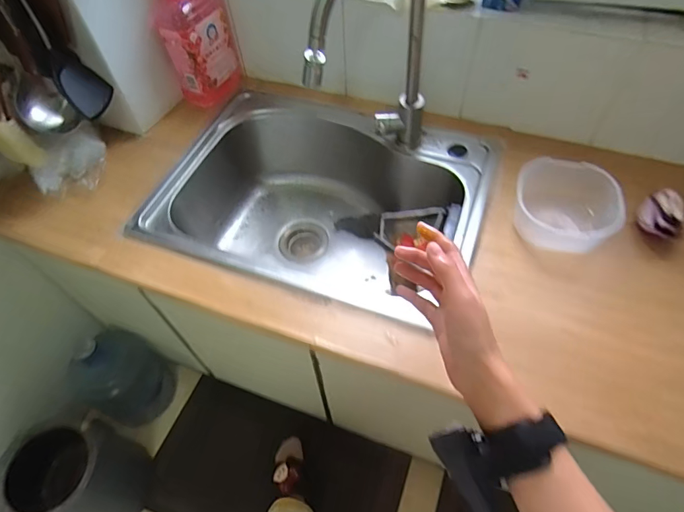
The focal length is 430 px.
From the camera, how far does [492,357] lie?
0.34m

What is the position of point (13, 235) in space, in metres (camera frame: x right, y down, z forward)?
(-0.586, -0.036, 0.774)

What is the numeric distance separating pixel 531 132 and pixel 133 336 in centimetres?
105.9

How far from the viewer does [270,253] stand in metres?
0.97

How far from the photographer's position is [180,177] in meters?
0.82

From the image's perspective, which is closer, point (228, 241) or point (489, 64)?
point (489, 64)

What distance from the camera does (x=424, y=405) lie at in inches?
38.24

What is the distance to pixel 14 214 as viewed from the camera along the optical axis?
30.43 inches

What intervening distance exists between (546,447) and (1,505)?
3.687ft

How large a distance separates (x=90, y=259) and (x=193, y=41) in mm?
444

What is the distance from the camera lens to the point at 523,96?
82.0 centimetres

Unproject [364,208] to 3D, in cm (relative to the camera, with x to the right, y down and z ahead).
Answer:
(5.1, -11.0, 100.9)

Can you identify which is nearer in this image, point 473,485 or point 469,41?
point 473,485

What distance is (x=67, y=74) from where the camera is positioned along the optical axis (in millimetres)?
732

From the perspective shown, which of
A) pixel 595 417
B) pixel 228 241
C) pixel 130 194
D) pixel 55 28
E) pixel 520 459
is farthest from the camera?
pixel 228 241

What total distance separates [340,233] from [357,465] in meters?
0.65

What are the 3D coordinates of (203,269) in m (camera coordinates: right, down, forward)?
(-0.220, 0.022, 0.690)

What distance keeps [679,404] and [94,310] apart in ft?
4.26

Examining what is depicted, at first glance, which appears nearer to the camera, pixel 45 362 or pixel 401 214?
pixel 401 214

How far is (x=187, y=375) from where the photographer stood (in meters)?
1.35

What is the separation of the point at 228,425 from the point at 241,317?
2.324 ft

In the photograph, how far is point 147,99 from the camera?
2.848 ft

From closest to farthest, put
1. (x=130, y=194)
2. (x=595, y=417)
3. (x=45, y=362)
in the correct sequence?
(x=595, y=417) → (x=130, y=194) → (x=45, y=362)
